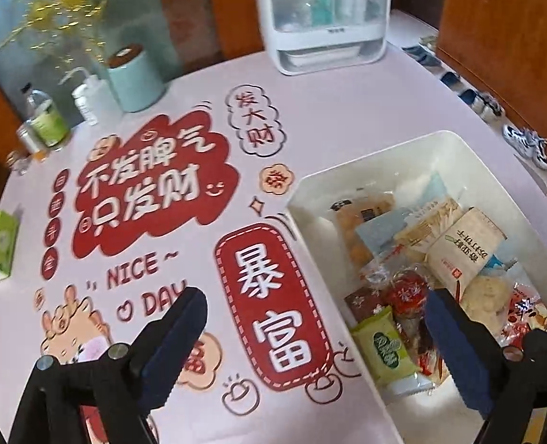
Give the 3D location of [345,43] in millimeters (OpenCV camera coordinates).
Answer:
(133, -357, 493)

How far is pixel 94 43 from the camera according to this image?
0.499 meters

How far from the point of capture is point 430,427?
22.4cm

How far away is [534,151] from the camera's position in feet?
3.741

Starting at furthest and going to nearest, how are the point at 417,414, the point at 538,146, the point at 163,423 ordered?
the point at 538,146, the point at 163,423, the point at 417,414

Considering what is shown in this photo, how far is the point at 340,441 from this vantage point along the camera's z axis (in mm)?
242

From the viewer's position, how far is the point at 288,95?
1.717ft

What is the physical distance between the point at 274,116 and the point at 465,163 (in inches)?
12.84

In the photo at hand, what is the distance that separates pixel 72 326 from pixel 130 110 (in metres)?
0.461

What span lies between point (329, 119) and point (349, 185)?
189 millimetres

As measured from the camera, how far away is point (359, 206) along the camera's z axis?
0.323 metres

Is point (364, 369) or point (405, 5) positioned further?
point (405, 5)

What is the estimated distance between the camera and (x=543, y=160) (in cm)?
111.2

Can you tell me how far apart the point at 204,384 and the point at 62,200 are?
459mm

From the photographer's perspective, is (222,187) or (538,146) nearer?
(222,187)

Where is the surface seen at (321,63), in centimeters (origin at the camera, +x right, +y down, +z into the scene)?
(9.2, -32.8, 53.8)

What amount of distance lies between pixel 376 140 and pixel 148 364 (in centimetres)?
44.8

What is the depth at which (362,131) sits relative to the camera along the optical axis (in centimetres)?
44.9

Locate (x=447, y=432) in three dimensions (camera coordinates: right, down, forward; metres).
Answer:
(0.177, 0.234, 0.214)

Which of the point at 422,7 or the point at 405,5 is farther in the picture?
the point at 405,5

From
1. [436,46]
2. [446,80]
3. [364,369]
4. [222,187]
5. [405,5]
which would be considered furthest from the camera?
[405,5]

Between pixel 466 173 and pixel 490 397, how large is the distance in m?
0.343

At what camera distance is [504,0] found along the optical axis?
2.996 feet
